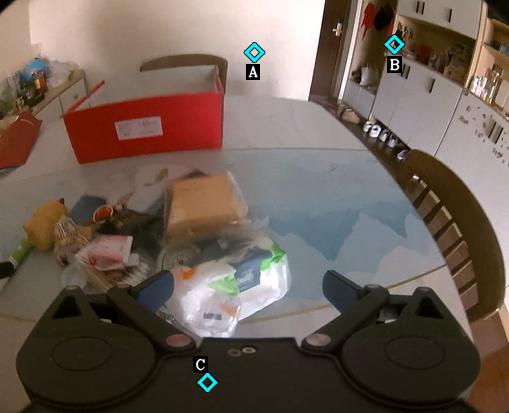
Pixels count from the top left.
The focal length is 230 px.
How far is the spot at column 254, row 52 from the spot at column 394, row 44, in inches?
~70.5 inches.
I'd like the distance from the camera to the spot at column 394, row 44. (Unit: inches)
~62.0 inches.
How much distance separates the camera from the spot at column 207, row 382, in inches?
~1.7 inches.
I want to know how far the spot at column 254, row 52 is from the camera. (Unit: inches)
~40.2 inches.
